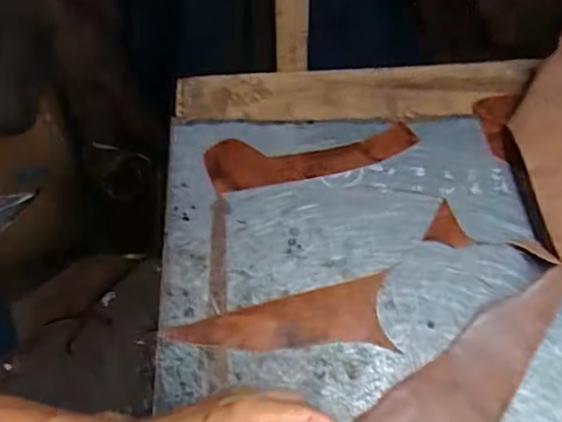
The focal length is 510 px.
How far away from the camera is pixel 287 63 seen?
62.6 cm

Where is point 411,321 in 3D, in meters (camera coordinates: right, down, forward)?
(0.120, 0.102, 0.473)

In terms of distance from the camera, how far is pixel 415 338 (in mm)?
465

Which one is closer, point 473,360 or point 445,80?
point 473,360

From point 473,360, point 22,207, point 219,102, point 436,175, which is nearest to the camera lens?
point 473,360

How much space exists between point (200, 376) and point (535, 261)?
0.336 metres

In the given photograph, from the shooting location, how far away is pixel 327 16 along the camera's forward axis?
4.598 ft

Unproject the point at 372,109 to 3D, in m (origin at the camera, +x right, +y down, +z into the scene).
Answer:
(0.110, -0.122, 0.618)

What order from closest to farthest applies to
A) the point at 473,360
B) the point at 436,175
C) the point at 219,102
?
the point at 473,360 → the point at 436,175 → the point at 219,102

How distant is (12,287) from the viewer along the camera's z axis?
4.526 feet

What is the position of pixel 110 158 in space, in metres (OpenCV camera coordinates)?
(-0.453, -0.141, 1.366)

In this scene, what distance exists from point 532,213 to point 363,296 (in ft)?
0.658

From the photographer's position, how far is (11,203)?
1270mm

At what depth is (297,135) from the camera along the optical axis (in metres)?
0.571

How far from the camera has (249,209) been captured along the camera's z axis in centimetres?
52.9

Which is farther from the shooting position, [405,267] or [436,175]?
[436,175]

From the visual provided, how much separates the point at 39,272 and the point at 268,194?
1.079 metres

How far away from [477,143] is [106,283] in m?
1.147

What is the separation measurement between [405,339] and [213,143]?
28.7 cm

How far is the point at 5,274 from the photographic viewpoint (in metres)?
1.361

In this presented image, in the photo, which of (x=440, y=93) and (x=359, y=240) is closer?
(x=359, y=240)

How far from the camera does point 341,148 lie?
22.38 inches

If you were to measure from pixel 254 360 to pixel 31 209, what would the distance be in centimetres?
107.9
